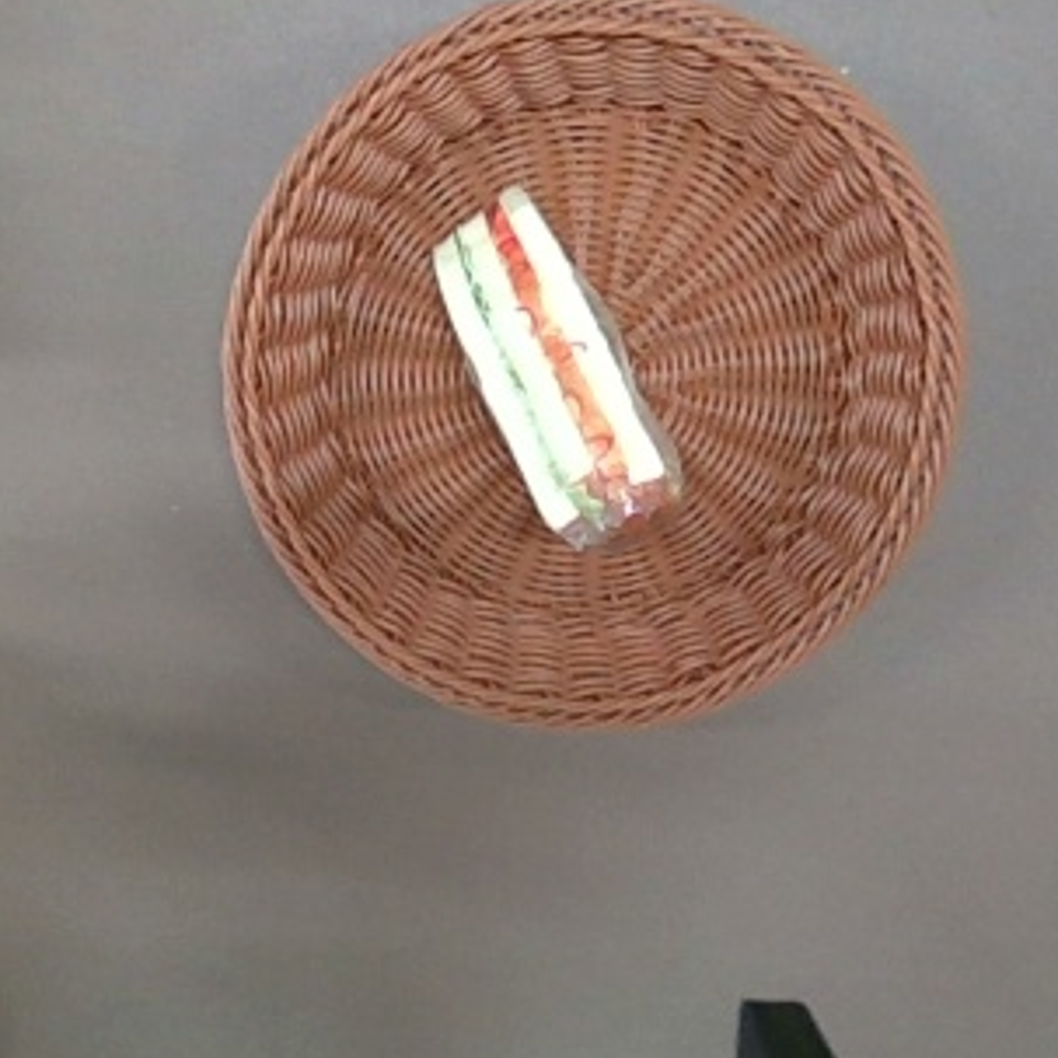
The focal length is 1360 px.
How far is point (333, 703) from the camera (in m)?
0.640
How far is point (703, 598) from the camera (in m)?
0.596
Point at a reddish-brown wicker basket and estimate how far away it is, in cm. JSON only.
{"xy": [755, 228], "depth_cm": 56.0}
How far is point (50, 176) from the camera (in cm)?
58.5
